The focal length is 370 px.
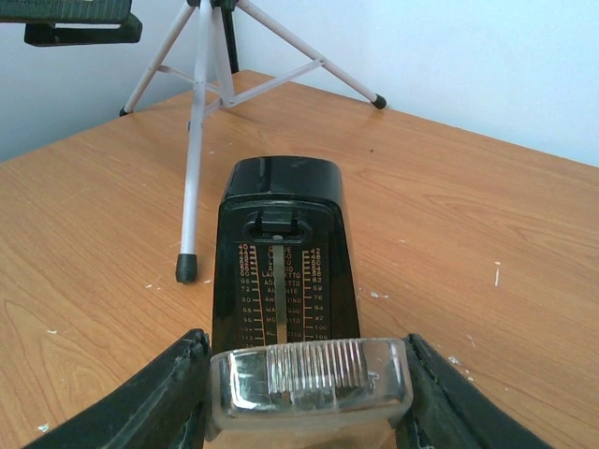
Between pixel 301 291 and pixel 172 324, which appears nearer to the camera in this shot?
pixel 301 291

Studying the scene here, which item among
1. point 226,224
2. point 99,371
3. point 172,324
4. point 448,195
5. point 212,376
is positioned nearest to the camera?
point 212,376

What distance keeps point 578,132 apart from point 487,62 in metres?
0.15

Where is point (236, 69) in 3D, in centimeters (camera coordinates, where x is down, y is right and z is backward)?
(-35.2, -14.5, -84.0)

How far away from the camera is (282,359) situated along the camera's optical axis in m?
0.07

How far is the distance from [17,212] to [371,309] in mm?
422

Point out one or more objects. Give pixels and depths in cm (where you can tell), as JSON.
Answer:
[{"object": "clear cover", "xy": [308, 378]}, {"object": "silver tripod music stand", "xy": [202, 94], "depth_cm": 37.5}, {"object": "black pyramid metronome", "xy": [281, 233], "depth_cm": 11.1}]

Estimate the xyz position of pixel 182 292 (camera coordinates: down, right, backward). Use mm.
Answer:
(64, -107, -335)

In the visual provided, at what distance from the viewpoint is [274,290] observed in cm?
12.6

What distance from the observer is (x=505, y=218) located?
0.41 m

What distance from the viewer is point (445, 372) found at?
7.1cm

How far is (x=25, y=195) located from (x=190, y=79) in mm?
274

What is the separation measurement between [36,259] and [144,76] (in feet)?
1.07

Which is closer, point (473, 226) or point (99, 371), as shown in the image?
point (99, 371)

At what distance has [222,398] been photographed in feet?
0.24

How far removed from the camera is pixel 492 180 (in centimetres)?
46.1

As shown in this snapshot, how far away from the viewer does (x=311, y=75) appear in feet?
2.34

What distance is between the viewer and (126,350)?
29.2 cm
